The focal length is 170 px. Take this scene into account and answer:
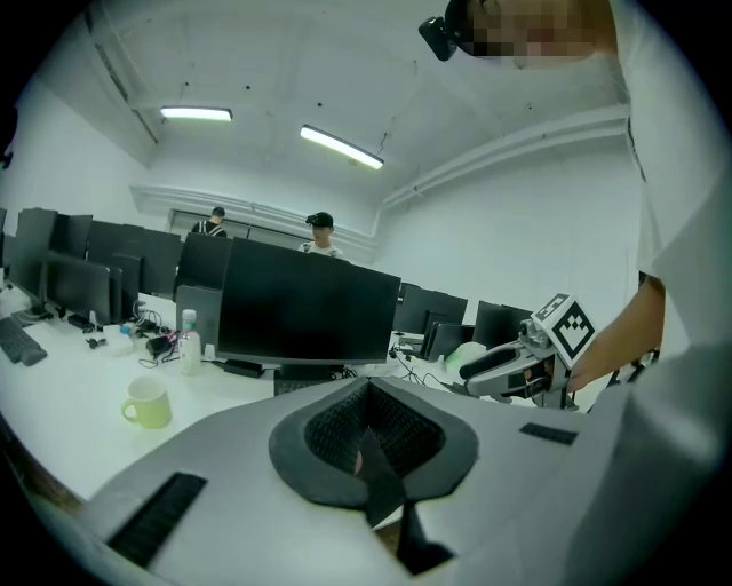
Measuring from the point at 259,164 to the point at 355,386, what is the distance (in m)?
3.853

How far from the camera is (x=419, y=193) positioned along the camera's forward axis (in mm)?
2500

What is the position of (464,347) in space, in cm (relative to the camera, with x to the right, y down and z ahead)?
(51.9, 29.2, 82.0)

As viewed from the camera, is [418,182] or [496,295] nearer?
[496,295]

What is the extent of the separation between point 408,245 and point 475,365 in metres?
2.924

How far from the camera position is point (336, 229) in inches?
121.36

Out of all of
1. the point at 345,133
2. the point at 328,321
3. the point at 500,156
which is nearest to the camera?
the point at 328,321

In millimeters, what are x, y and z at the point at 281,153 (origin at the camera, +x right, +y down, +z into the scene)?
(-1583, -2588, 2521)

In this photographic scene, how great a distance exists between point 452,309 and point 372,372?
31.02 inches

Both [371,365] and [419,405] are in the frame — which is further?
[371,365]

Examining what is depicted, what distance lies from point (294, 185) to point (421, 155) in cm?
227.1

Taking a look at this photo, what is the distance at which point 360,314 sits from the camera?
54.8cm

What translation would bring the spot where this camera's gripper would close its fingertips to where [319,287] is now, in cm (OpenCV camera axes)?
(-14.2, -6.6, 37.0)

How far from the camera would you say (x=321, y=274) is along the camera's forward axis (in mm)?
480

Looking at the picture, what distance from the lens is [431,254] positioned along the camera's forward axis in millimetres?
2487

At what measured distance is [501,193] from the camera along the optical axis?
1.608 m

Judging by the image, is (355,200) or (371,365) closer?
(371,365)

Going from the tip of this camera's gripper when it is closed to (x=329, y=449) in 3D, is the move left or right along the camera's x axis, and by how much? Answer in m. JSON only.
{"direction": "left", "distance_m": 0.025}

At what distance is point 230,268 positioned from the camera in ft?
1.205

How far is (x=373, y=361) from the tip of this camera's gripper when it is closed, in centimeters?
51.4

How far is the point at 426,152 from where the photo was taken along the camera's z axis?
7.187ft

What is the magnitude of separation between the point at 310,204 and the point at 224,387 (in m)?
3.263

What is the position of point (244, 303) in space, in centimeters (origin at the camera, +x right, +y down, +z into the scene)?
(-31.5, 3.0, 38.9)

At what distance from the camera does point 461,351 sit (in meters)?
0.815

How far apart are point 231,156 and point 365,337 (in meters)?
3.910

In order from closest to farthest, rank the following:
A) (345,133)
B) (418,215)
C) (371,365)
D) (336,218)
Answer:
(371,365)
(345,133)
(418,215)
(336,218)

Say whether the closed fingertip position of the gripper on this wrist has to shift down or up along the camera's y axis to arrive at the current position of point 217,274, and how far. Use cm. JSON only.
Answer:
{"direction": "up", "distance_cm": 13.7}
